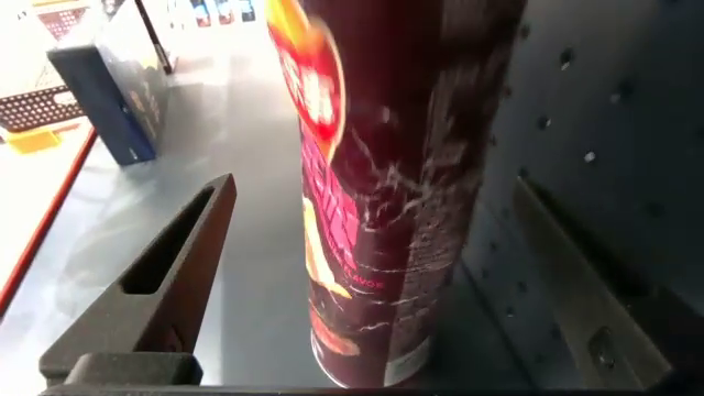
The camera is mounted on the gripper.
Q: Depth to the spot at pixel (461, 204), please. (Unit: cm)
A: 8.9 cm
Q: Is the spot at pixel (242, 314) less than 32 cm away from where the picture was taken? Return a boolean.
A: True
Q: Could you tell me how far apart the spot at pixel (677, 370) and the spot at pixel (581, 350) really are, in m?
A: 0.024 m
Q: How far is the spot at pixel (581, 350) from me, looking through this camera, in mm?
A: 86 mm
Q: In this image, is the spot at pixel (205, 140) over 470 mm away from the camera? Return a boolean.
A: False
